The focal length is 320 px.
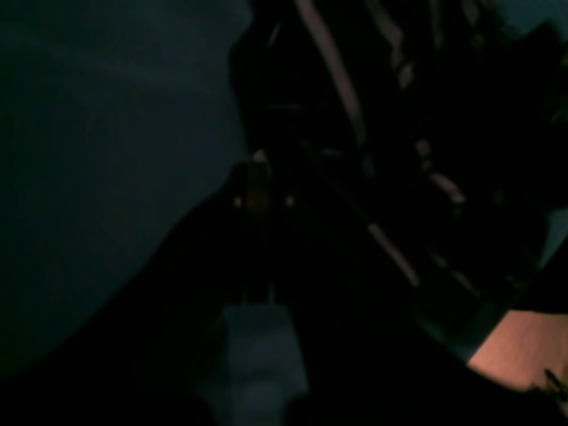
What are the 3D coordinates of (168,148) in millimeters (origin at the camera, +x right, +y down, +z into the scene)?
(-63, -35, 172)

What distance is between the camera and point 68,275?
15.1 centimetres

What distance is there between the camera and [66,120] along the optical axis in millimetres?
151

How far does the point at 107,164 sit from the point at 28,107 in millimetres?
44

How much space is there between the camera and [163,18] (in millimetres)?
172

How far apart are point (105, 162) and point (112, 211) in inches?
1.00

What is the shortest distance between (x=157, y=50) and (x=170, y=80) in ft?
0.055

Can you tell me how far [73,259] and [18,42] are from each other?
108 mm

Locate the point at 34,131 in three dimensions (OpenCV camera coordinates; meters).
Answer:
(-0.121, -0.040, 0.146)

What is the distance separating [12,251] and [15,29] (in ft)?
0.348

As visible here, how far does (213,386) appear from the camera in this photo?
18.2 centimetres

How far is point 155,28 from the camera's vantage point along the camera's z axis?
17.0 cm

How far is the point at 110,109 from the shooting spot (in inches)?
6.28

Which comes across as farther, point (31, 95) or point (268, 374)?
point (268, 374)

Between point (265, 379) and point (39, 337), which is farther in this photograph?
point (265, 379)

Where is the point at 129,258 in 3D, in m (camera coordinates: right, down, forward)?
(-0.081, 0.024, 0.163)

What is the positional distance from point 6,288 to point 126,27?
144 millimetres

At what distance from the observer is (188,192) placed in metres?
0.177

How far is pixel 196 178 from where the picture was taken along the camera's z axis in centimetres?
17.9

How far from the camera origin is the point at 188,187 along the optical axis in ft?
0.581
